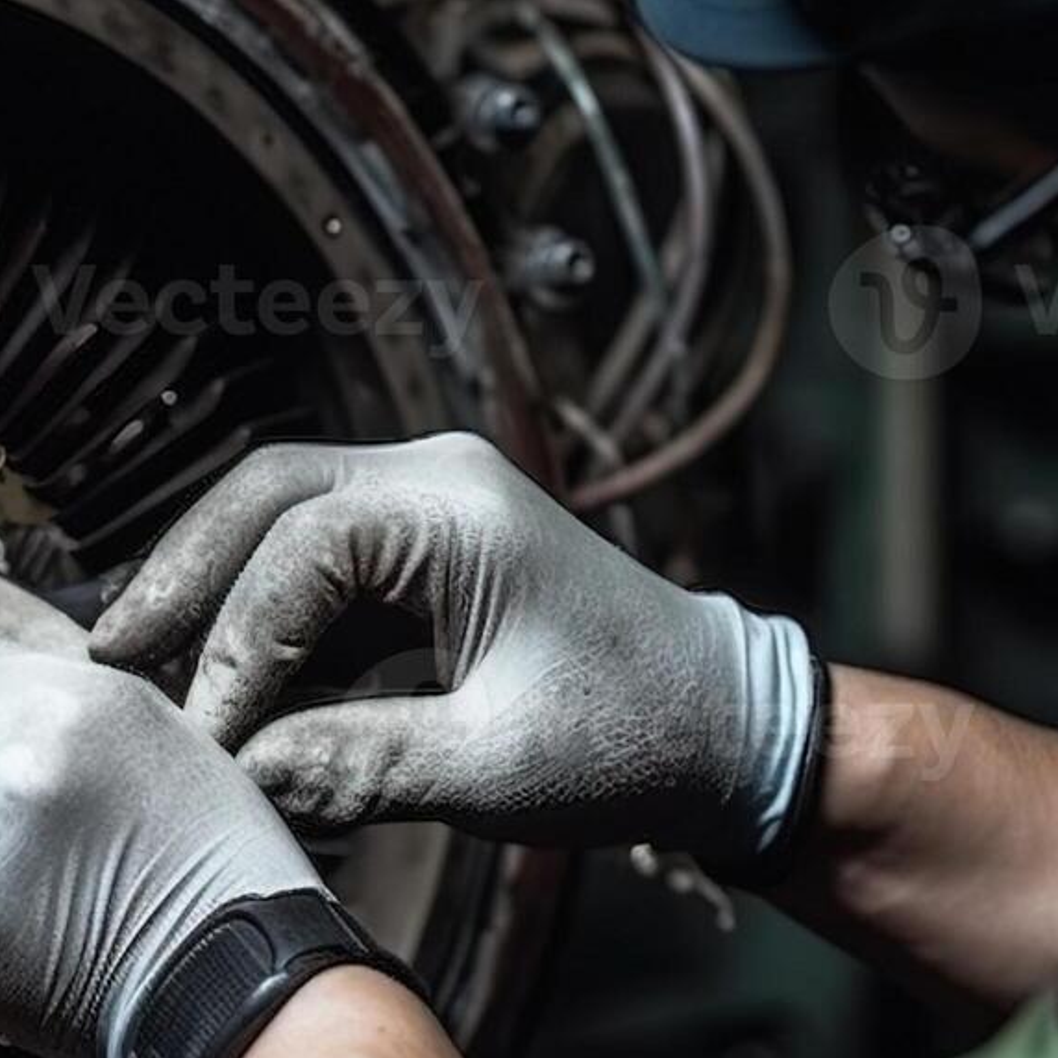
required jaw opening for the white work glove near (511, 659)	9.2 cm.
